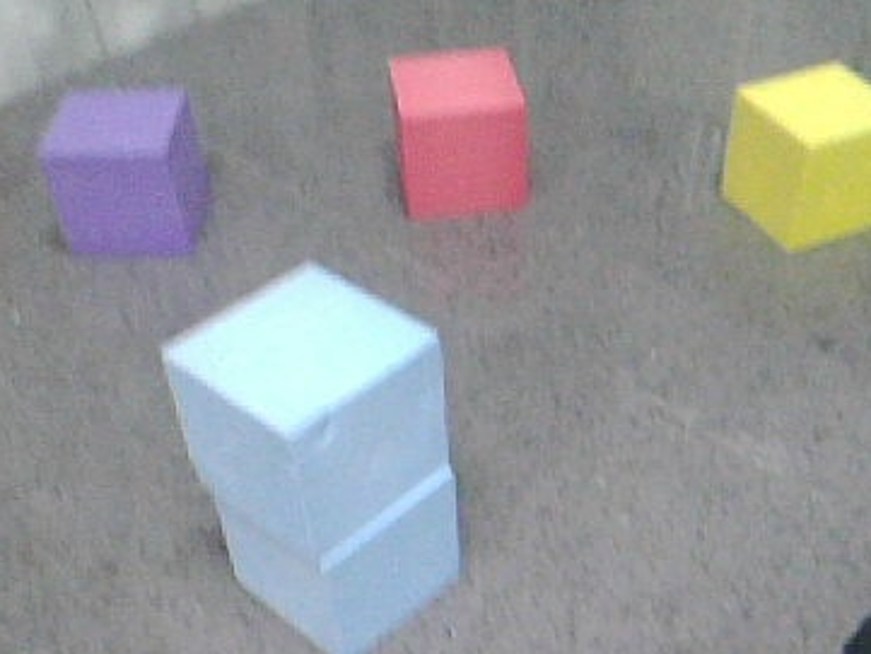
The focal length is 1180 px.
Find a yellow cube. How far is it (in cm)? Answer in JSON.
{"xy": [816, 136], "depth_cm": 54.2}
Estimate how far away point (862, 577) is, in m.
0.44
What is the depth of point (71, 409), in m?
0.51
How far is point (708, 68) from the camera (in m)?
0.71
